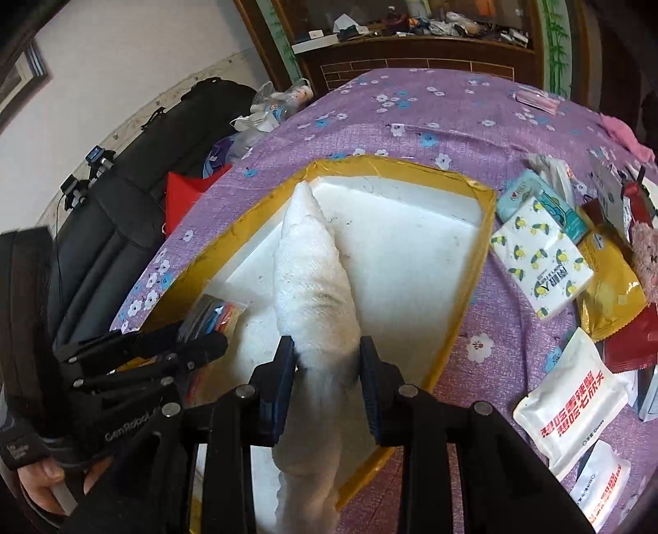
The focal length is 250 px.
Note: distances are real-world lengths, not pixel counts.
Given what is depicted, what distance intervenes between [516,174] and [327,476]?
304 mm

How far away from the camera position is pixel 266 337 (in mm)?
176

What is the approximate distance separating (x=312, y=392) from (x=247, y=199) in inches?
10.28

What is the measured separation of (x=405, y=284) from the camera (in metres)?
0.17

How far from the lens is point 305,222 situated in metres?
0.14

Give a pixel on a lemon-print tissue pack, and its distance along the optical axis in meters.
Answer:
(543,267), 0.117 meters

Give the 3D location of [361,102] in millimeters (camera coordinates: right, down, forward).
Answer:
(66, -330, 392)

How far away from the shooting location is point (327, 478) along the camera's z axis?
0.08m

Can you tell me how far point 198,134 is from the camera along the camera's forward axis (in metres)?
0.96

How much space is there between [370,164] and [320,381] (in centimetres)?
18.6

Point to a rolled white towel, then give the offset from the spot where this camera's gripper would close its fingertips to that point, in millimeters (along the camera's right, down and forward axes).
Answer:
[313,279], offset (-8, -35, -5)

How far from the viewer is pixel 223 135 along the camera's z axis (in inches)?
40.69

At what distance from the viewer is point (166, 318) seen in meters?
0.18

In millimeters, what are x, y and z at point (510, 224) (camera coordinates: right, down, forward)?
(130, -37, 142)

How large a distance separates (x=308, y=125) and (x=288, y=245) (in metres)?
0.33

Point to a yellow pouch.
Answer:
[609, 296]

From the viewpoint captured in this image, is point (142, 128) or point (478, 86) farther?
point (142, 128)

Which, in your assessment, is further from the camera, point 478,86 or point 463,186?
point 478,86

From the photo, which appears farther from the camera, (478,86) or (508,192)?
(478,86)

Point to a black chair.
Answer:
(103,230)

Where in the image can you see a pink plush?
(646, 255)

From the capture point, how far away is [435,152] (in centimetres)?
24.6
